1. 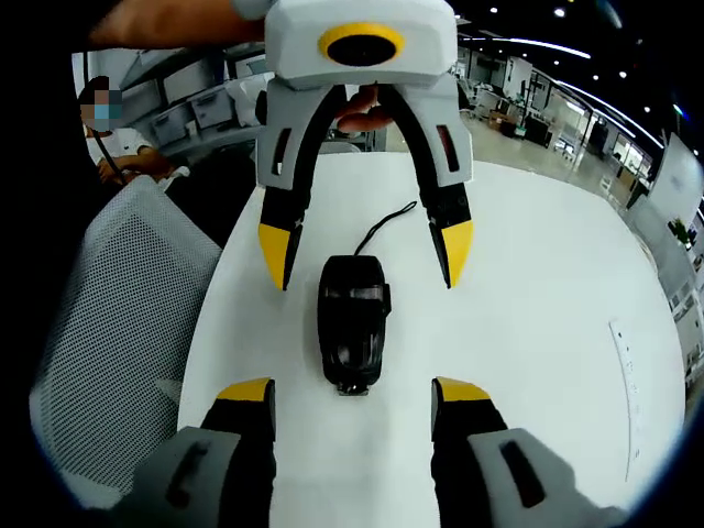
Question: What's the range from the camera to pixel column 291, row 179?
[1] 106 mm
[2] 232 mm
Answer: 1

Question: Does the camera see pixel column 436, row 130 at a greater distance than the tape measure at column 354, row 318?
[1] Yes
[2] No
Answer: 2

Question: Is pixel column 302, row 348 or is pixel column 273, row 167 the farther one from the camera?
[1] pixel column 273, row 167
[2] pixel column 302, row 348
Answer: 2

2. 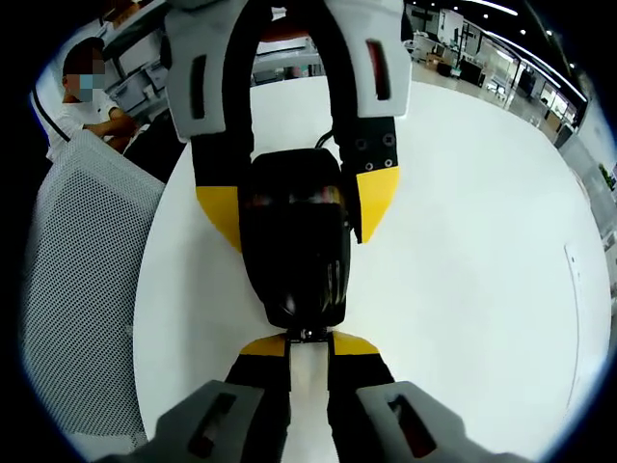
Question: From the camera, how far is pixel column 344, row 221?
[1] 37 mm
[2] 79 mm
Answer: 2

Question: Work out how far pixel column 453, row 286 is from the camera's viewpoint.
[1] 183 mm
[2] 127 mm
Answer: 2

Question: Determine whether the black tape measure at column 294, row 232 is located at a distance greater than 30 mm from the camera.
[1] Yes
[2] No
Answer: 1

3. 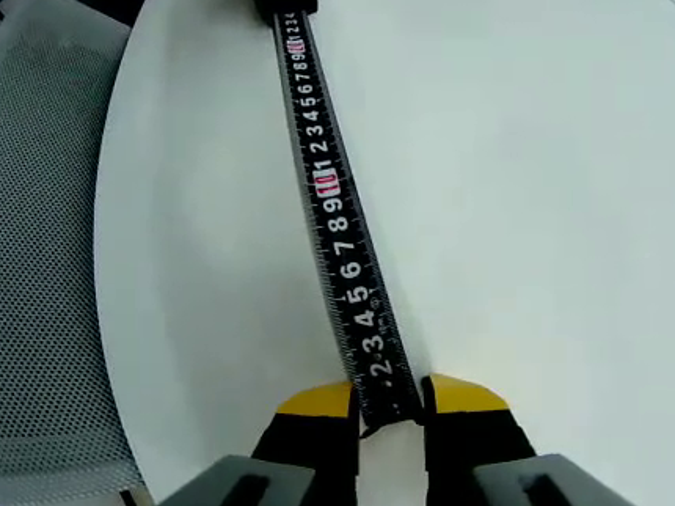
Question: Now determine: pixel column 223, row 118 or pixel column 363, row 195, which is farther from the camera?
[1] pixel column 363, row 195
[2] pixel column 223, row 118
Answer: 2

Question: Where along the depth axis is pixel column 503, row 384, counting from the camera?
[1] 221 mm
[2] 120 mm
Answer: 2

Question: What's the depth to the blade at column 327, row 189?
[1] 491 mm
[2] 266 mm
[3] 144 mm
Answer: 3

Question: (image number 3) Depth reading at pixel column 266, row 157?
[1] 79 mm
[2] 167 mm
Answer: 2

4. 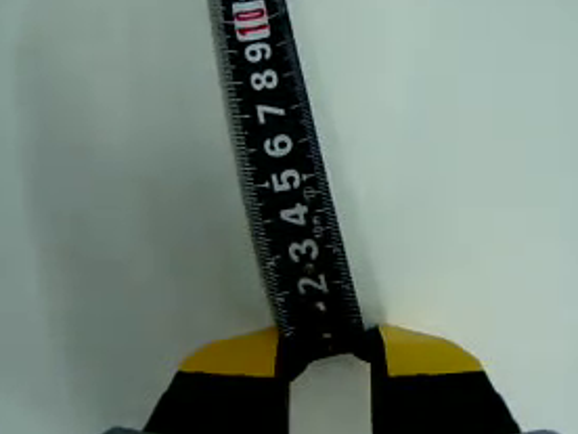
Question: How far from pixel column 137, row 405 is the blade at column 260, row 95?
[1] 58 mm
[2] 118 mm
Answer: 2

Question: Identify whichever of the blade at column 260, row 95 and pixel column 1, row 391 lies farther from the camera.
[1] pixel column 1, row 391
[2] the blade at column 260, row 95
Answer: 1

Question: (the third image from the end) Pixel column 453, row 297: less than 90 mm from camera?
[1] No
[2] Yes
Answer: 1

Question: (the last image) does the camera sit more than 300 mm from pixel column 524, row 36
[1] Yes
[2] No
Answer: 2

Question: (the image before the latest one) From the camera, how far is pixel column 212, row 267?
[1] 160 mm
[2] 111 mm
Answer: 1

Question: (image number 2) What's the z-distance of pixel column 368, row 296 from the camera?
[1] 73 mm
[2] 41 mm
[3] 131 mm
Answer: 3

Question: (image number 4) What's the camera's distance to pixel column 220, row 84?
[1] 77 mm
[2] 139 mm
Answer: 2

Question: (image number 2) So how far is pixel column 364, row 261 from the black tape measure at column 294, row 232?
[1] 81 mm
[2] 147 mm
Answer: 1

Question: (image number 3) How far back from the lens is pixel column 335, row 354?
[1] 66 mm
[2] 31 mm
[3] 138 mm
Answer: 3

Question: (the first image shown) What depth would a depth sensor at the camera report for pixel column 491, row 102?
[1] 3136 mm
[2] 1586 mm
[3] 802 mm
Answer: 1

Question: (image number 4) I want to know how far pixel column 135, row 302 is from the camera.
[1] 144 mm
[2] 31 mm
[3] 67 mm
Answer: 1

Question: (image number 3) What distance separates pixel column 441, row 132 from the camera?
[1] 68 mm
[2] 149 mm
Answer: 2

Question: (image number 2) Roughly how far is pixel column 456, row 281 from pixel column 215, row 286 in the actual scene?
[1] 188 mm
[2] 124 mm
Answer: 1

